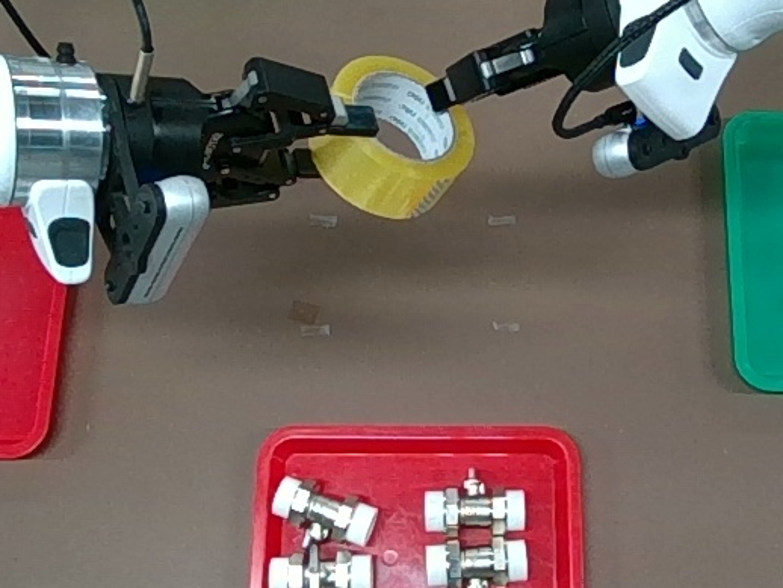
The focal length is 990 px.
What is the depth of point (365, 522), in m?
0.996
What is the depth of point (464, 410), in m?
1.074
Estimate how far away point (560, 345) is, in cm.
110.0
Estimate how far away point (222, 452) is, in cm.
106.0
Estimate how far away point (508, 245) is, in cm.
114.2
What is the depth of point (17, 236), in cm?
114.1
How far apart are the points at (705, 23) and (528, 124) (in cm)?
63.8
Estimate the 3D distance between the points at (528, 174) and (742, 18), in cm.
62.5
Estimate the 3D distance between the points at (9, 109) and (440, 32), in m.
0.749
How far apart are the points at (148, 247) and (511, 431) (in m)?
0.566
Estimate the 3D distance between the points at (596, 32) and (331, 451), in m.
0.605
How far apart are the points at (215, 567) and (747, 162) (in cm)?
75.2
